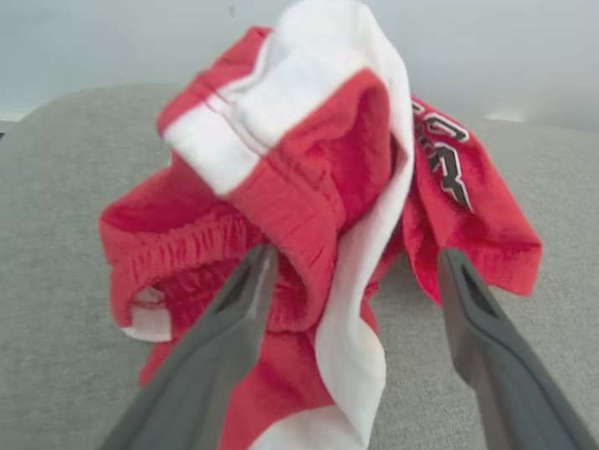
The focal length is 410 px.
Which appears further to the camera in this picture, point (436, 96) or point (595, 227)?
point (436, 96)

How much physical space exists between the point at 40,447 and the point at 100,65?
1.420 ft

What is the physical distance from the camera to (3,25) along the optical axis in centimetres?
43.8

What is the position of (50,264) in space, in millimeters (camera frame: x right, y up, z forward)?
(-111, -18, 199)

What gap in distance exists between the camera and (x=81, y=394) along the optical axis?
0.550ft

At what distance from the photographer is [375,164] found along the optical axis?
0.382 feet

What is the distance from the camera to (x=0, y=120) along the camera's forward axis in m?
0.537

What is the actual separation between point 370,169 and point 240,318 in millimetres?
57

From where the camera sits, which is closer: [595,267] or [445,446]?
[445,446]

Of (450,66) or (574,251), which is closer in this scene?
(574,251)

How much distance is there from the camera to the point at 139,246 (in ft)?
0.427

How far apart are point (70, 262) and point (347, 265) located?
14.0cm

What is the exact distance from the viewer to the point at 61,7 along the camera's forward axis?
427 mm

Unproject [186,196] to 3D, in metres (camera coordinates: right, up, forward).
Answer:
(-0.032, 0.008, 0.124)

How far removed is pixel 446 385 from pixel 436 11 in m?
0.423

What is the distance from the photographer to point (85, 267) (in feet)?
0.647

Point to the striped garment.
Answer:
[320, 150]

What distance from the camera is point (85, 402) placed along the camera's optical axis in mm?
166
